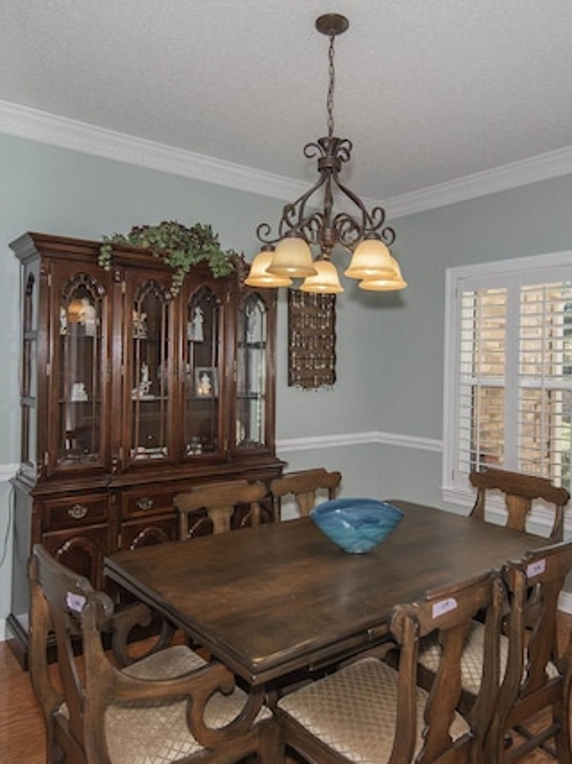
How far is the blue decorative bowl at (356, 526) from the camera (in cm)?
227.3
